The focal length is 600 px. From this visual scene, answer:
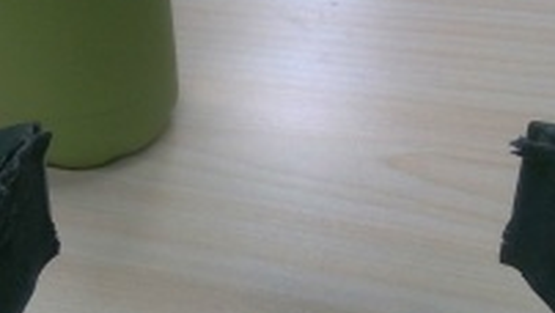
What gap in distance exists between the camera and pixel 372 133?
226 millimetres

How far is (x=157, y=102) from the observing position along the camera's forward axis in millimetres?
207

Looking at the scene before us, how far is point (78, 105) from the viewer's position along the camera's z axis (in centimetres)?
18.6

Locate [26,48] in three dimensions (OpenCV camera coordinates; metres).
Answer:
(-0.075, -0.032, 0.171)

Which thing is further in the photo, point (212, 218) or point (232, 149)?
point (232, 149)

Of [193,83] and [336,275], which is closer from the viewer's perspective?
[336,275]

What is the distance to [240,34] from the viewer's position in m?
0.281

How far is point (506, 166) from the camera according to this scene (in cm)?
21.5

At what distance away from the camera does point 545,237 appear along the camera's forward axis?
93 millimetres

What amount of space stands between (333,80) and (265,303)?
0.375 ft

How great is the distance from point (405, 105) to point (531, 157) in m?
0.148

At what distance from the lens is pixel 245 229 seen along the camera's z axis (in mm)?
187

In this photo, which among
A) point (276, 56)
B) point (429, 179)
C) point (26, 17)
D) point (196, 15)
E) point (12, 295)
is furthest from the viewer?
point (196, 15)

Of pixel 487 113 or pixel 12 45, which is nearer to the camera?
pixel 12 45

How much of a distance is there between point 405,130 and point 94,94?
11.5 cm

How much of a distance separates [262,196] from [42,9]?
0.295 ft

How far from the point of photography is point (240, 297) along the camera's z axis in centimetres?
16.8

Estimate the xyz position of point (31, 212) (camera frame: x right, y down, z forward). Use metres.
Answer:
(-0.036, 0.008, 0.086)

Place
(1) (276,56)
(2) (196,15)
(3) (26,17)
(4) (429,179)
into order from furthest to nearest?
(2) (196,15) > (1) (276,56) > (4) (429,179) > (3) (26,17)

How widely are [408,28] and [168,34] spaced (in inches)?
5.21

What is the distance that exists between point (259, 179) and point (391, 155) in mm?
49

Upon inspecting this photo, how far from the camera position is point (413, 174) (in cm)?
21.0

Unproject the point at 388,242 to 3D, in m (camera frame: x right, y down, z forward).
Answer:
(0.033, 0.026, 0.186)
